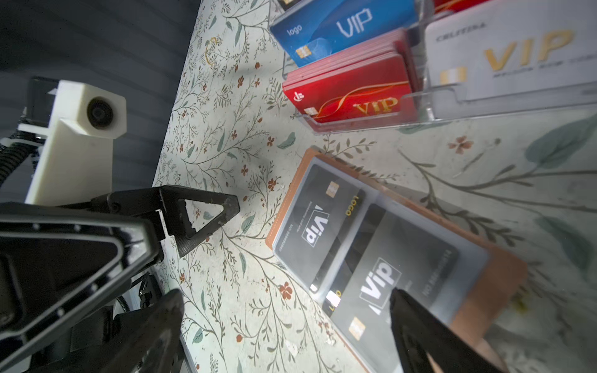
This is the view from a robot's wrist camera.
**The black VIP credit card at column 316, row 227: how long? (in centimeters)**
About 8.8 centimeters

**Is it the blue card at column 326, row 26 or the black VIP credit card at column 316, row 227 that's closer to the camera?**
The blue card

